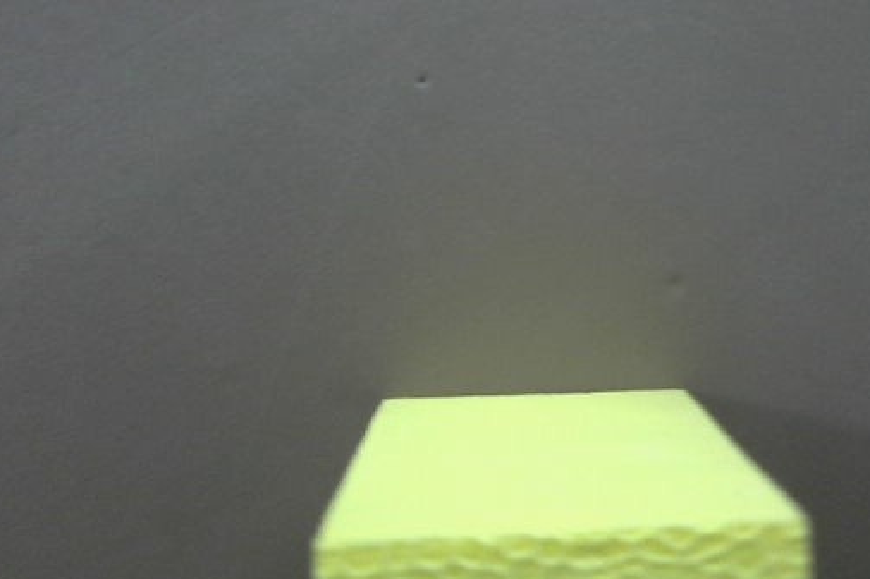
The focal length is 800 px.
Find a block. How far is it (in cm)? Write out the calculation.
Location: (556, 490)
Edges: (337, 490), (781, 490)
Apparent size = 781 − 337 = 444 px
Real size ≈ 6.0 cm
Distance = focal length × real size ÷ apparent size = 800 × 6.0 ÷ 444 = 10.8 cm
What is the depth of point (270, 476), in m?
0.153
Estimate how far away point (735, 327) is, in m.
0.157
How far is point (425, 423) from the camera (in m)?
0.139
